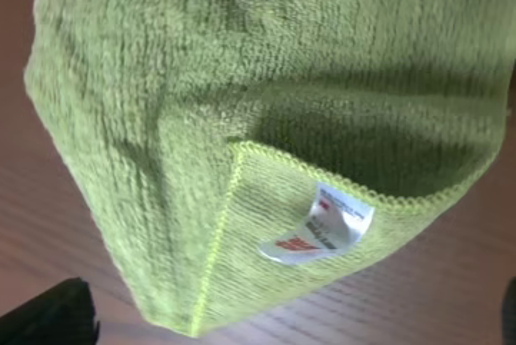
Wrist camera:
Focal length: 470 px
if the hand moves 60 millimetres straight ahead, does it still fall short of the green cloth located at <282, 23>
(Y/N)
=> Y.
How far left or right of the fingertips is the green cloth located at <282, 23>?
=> Left 4 millimetres.
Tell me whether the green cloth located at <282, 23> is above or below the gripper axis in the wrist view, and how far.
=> Up 40 millimetres.
